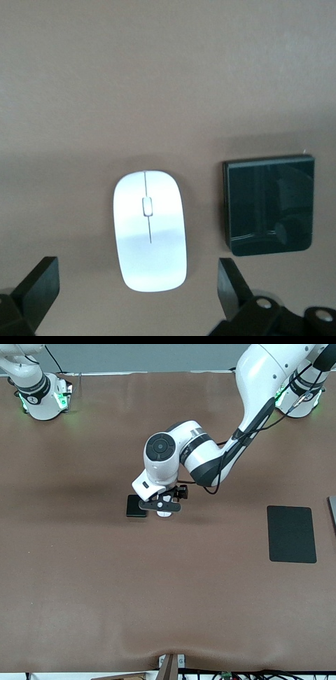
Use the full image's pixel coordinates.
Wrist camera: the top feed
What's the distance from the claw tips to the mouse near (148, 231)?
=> 2.3in
